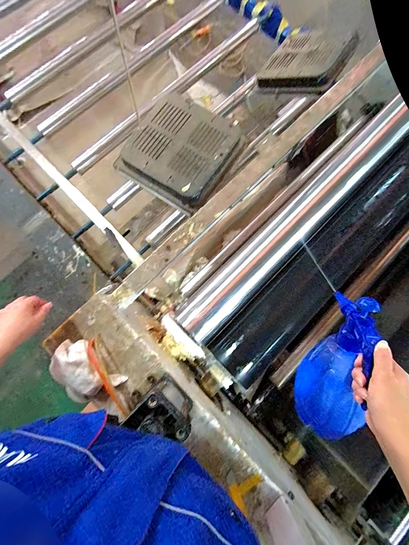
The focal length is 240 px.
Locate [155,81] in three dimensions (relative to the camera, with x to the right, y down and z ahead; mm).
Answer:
(-435, -1707, 2150)

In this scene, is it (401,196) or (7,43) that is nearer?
(401,196)

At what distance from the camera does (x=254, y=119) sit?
3.911 feet

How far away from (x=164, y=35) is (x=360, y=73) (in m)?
1.013

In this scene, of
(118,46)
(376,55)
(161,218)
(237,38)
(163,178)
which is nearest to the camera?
(163,178)

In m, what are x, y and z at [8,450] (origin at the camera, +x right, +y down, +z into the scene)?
(-0.182, 0.166, 0.224)

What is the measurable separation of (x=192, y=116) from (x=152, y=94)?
2.043m

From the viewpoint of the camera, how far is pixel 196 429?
0.546 metres

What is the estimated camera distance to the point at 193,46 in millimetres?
2047

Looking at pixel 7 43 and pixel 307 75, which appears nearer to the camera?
pixel 307 75

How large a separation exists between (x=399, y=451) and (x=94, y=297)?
2.016ft

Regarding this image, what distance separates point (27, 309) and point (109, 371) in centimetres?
22.6

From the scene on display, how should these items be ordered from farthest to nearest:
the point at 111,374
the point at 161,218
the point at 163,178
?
the point at 161,218
the point at 163,178
the point at 111,374

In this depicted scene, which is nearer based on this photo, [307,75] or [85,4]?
[307,75]

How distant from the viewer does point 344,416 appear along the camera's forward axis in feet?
1.377

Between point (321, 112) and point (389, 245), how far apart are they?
0.653m

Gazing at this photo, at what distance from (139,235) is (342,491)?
1.156m

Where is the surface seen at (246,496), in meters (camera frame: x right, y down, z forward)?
(0.091, 0.489, 0.525)

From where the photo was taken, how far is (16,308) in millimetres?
466

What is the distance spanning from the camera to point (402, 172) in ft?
2.898

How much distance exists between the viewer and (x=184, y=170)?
66.1 cm

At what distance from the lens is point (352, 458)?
2.518ft

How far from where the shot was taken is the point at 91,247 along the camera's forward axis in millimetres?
1099
